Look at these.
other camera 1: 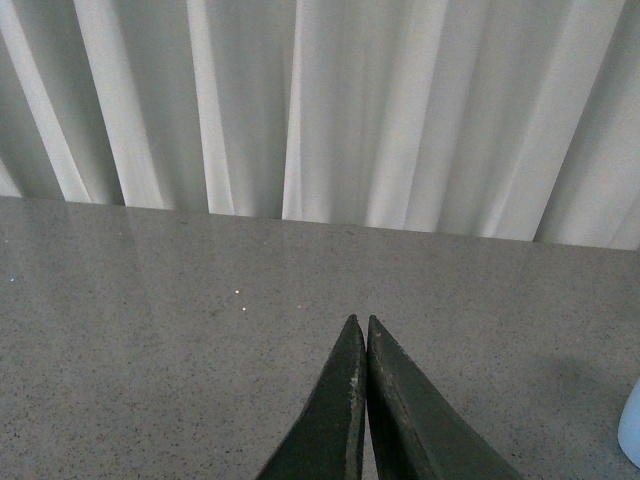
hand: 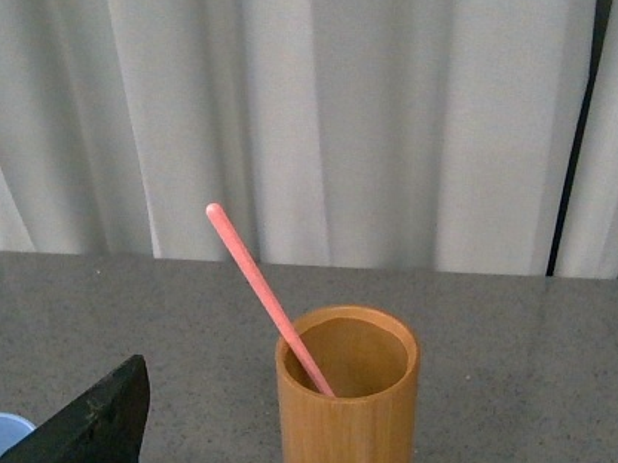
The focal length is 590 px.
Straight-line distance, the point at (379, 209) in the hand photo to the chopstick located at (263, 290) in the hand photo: 31.4 centimeters.
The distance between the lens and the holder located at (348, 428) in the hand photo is 30.0 centimeters.
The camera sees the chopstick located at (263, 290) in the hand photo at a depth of 32.1 centimeters.
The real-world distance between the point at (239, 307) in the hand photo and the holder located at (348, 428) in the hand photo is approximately 29.1 centimeters.
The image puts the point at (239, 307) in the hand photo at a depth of 57.7 centimeters.
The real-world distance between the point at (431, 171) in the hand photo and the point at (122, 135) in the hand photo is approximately 32.5 centimeters.
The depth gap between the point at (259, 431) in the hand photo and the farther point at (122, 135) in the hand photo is 19.2 centimeters.
